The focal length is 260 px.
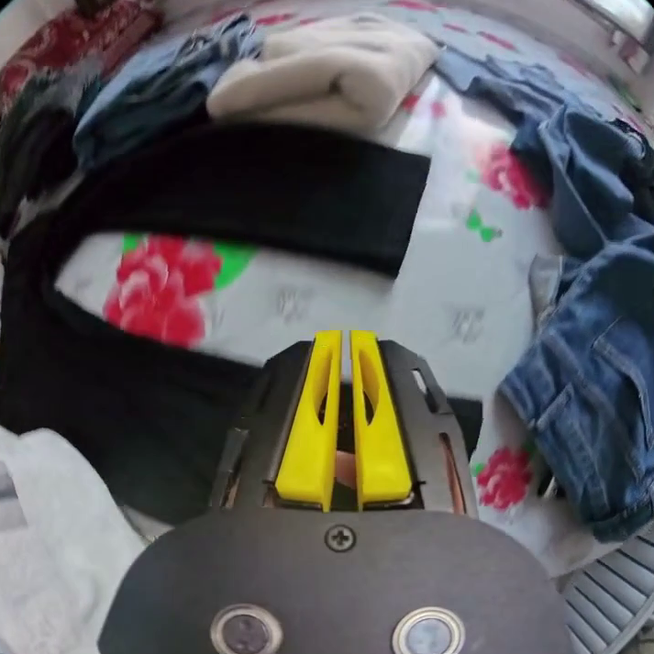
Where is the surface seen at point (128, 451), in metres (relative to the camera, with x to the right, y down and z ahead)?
(-0.259, 0.159, 0.252)

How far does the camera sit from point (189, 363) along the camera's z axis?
0.262 meters

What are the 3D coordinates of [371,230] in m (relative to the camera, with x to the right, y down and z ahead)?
(0.050, -0.108, 0.276)

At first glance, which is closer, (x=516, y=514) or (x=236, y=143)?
(x=516, y=514)

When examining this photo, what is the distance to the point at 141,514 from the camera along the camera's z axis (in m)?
0.237

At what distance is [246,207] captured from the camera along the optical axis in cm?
29.4

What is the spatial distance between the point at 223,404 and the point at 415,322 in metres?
0.221

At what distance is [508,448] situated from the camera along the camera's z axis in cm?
22.7

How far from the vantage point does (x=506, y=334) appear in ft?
0.819

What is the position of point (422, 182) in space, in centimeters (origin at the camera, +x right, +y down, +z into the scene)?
(12.2, -18.6, 29.1)

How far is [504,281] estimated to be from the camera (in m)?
0.261

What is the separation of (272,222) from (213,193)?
0.111 m

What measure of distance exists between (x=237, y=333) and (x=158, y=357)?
106mm

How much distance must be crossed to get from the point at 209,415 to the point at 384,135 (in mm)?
434

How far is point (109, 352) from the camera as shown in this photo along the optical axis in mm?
275

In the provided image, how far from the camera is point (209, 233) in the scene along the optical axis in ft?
0.979

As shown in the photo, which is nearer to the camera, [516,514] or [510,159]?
[516,514]

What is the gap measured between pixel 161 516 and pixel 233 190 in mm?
437

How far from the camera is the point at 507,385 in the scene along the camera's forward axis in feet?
0.733

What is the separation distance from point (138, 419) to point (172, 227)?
0.258 meters
